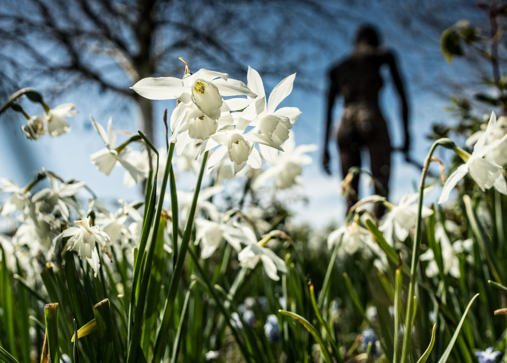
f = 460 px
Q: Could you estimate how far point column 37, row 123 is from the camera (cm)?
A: 28.6 cm.
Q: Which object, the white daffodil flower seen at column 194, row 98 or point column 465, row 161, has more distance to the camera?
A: Point column 465, row 161.
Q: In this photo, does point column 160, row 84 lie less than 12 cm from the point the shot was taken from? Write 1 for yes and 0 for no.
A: 0
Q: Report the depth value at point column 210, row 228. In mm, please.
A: 304 mm.
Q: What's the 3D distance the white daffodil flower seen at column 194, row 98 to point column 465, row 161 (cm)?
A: 15.6 cm.
